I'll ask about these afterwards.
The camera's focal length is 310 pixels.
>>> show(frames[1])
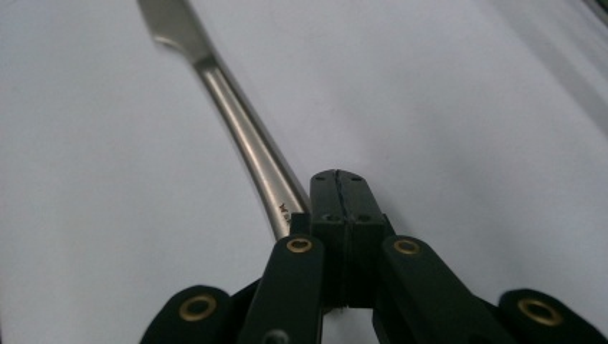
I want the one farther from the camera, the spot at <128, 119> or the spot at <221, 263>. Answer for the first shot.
The spot at <128, 119>.
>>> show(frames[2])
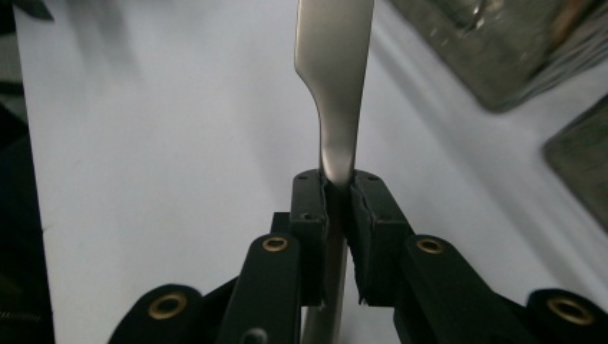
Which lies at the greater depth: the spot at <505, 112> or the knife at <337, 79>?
The spot at <505, 112>.
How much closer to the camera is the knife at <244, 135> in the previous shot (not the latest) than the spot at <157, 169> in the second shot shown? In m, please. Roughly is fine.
0.06 m.
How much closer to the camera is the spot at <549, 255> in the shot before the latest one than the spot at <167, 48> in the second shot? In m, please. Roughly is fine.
0.12 m.
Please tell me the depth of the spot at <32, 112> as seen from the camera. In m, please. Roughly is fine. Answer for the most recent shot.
0.23 m.
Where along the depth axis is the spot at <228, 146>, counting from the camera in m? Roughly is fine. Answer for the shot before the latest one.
0.13 m.
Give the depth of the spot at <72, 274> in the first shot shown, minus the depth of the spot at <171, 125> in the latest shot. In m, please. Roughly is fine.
-0.08 m.
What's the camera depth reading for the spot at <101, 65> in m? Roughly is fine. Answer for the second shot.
0.23 m.
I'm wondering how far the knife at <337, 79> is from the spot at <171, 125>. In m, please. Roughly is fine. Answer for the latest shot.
0.15 m.
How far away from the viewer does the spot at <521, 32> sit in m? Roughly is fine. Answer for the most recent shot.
0.12 m.
